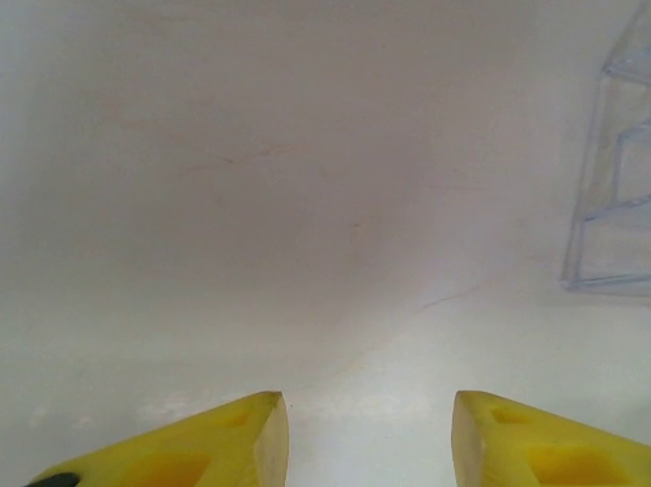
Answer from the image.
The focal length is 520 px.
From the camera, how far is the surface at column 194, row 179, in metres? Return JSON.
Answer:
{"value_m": 0.177}
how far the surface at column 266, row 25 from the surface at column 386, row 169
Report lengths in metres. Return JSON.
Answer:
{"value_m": 0.065}
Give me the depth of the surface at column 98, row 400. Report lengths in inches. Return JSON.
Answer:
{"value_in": 7.3}
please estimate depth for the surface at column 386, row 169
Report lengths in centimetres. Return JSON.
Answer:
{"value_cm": 19.1}
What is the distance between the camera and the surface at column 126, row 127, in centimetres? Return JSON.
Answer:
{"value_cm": 17.0}
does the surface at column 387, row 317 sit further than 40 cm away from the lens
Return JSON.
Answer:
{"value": false}
